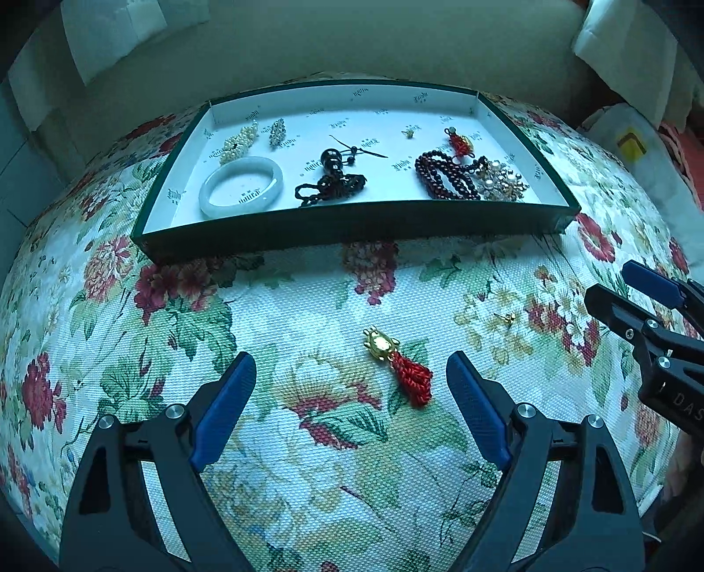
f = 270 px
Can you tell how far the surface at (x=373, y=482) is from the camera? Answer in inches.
~4.1 in
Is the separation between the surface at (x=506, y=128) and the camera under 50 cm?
Yes
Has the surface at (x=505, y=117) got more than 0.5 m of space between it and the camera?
No
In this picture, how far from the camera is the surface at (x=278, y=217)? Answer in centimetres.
~13.9 cm
